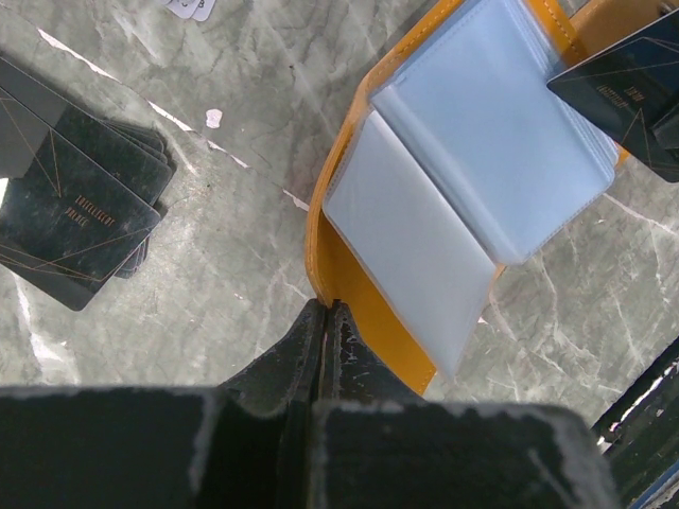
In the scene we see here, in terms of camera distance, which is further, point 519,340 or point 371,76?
point 519,340

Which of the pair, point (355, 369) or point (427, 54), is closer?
point (355, 369)

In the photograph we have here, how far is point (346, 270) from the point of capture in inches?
5.79

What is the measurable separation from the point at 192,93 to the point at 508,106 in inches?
4.67

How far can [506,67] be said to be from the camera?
6.66 inches

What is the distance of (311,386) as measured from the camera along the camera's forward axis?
7.9 cm

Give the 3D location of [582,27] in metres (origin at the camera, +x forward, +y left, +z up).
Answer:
(0.176, -0.096, 0.089)

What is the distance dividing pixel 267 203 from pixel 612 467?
25.6cm

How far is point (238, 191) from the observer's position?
183 mm

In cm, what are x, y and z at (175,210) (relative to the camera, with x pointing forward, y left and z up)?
(18.2, 6.5, 1.7)

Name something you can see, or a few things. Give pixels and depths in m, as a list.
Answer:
- thin black plastic card (633, 74): 0.156 m

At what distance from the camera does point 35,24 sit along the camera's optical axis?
155mm

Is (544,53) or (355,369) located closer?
(355,369)

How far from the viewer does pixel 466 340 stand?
0.178m

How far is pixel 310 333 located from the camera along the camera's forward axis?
110 mm

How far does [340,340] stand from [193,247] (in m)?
0.105

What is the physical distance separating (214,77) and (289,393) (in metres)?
0.133

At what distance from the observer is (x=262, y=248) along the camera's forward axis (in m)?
0.192
